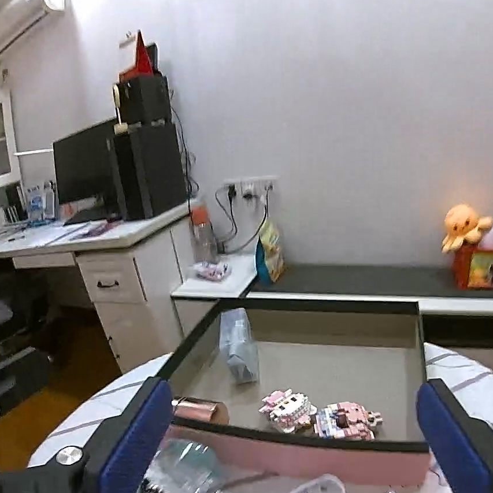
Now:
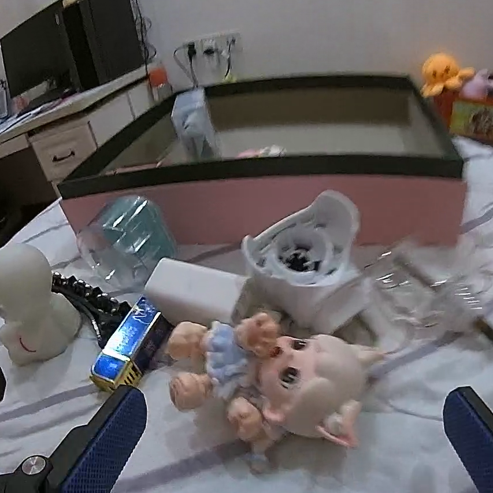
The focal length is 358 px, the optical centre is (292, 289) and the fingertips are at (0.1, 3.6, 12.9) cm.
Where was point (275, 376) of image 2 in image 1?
out of view
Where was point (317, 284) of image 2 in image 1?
out of view
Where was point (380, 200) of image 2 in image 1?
[369, 464]
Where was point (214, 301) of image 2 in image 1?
out of view
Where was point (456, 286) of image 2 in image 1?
out of view
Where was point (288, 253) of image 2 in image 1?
out of view
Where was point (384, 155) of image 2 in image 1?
[371, 442]
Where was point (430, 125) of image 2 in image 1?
[422, 369]
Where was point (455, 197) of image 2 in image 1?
[423, 460]
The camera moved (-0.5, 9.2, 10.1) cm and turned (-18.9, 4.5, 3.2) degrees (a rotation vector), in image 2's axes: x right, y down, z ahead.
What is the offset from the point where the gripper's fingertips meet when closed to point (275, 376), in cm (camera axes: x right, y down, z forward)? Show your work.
Match in image 1: out of view, so can't triangulate
Depth ≈ 11.9 cm
Right of the camera = (x − centre x) × depth ÷ focal length = (275 − 292) × 11.9 ÷ 358 = -0.6 cm
Down from the camera = (y − centre y) × depth ÷ focal length = (376 − 289) × 11.9 ÷ 358 = 2.9 cm
From the fingertips = (right, down, depth) − fingertips = (-0.6, 2.9, 11.9) − (0.1, 3.6, 12.9) = (-0.7, -0.7, -1.0) cm
Would closing now pinch that exact spot? yes
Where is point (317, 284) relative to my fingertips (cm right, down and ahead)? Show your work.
Match in image 1: out of view, so can't triangulate
Depth ≈ 14.7 cm
Right of the camera = (x − centre x) × depth ÷ focal length = (317 − 292) × 14.7 ÷ 358 = 1.0 cm
Down from the camera = (y − centre y) × depth ÷ focal length = (284 − 289) × 14.7 ÷ 358 = -0.2 cm
From the fingertips = (right, down, depth) − fingertips = (1.0, -0.2, 14.7) − (0.1, 3.6, 12.9) = (0.9, -3.8, 1.8) cm
Would closing now pinch that exact spot? no
